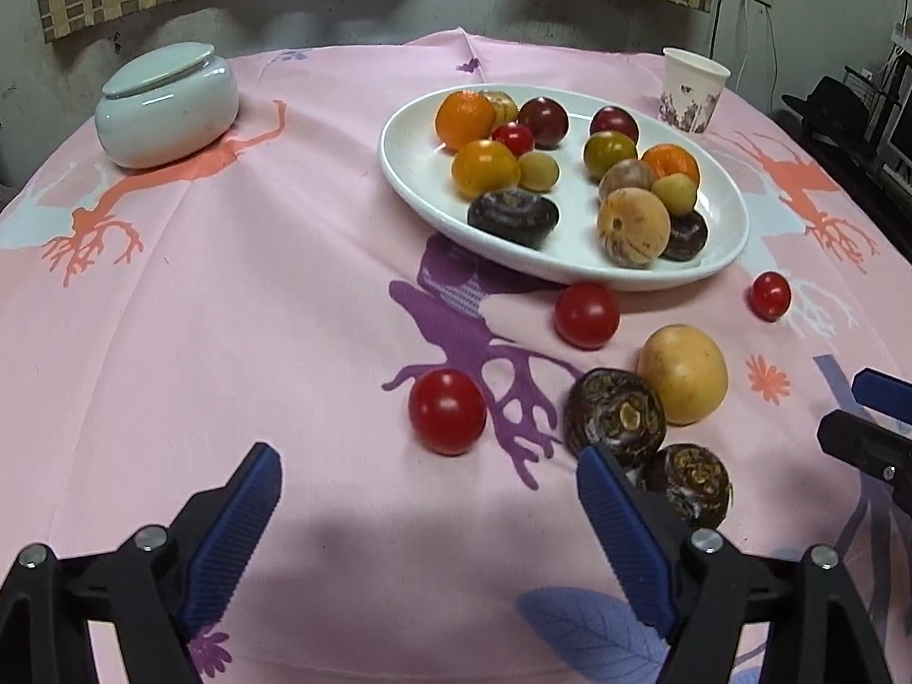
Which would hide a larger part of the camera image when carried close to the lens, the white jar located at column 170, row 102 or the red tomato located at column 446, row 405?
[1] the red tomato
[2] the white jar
[2] the white jar
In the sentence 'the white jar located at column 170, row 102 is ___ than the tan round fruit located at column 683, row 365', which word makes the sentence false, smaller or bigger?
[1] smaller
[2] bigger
[1] smaller
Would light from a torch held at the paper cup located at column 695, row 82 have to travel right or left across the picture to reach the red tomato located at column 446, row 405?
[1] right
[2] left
[2] left
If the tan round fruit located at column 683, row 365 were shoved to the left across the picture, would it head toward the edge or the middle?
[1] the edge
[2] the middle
[2] the middle
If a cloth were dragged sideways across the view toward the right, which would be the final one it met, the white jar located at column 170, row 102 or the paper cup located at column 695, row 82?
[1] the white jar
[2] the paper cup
[2] the paper cup
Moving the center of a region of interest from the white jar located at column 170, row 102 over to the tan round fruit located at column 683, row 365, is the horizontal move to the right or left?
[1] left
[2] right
[2] right
